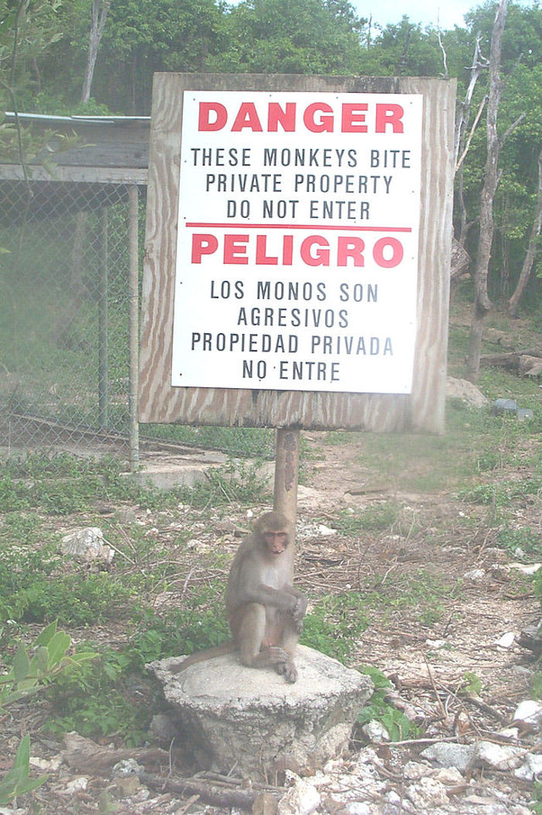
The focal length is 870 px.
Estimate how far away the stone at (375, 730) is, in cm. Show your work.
Edges: (371, 720), (388, 742)
Physical size ≈ 11.4 cm
Apparent size = √((388 - 371)² + (742 - 720)²) = 28 px
Distance from the camera = focal length × physical size / apparent size = 870 × 11.4 / 28 = 354.2 cm
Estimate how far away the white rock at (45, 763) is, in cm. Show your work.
Edges: (29, 762), (62, 762)
Physical size ≈ 12.7 cm
Apparent size = 62 - 29 = 33 px
Distance from the camera = focal length × physical size / apparent size = 870 × 12.7 / 33 = 334.8 cm
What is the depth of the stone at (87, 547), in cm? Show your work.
Edges: (60, 550), (114, 550)
Physical size ≈ 36.2 cm
Apparent size = 114 - 60 = 54 px
Distance from the camera = focal length × physical size / apparent size = 870 × 36.2 / 54 = 583.2 cm
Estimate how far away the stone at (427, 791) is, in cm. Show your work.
Edges: (407, 797), (448, 797)
Physical size ≈ 15.3 cm
Apparent size = 448 - 407 = 41 px
Distance from the camera = focal length × physical size / apparent size = 870 × 15.3 / 41 = 324.7 cm
